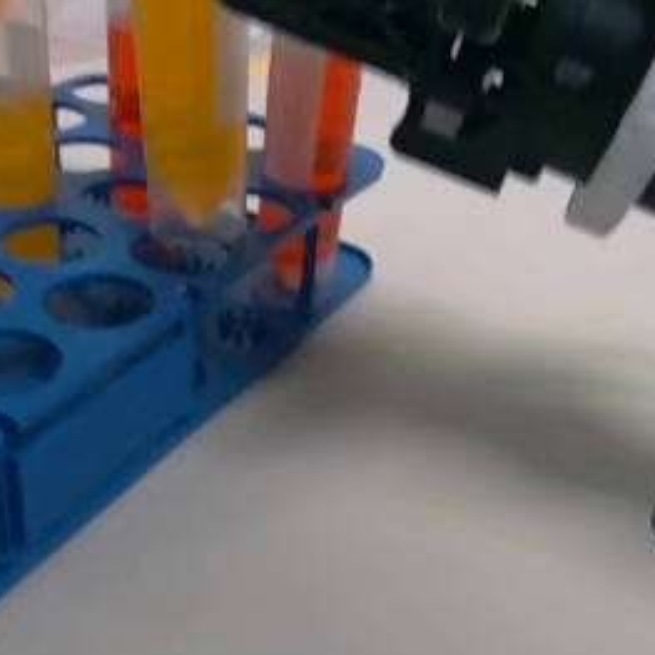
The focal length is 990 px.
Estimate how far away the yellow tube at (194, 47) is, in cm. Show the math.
Actual span ~ 2.7 cm
Edge pixels: (135, 47), (247, 47)
Apparent span = 247 - 135 = 112 px
Distance from the camera = focal length * actual span / apparent span = 990 * 2.7 / 112 = 23.9 cm
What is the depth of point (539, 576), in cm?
23.5
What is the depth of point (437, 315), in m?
0.338
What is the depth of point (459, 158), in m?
0.222
